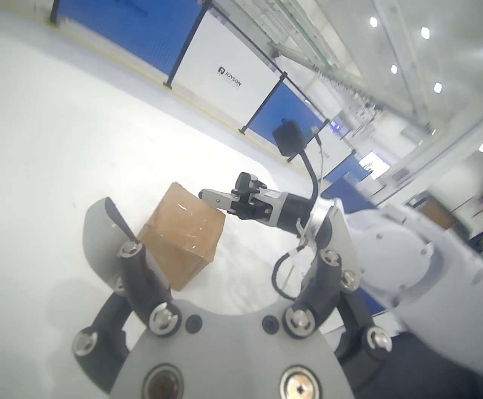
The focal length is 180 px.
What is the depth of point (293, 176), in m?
3.725
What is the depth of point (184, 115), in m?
2.392
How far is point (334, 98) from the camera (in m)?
5.671
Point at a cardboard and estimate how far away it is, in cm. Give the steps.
Position in the image: (182, 233)
Endpoints: (149, 218), (212, 260)
Size in the image = sqrt((212 - 149)**2 + (260 - 218)**2) = 76 px
Actual size ~ 7.5 cm
Depth = focal length * actual size / size in the image = 180 * 7.5 / 76 = 17.8 cm
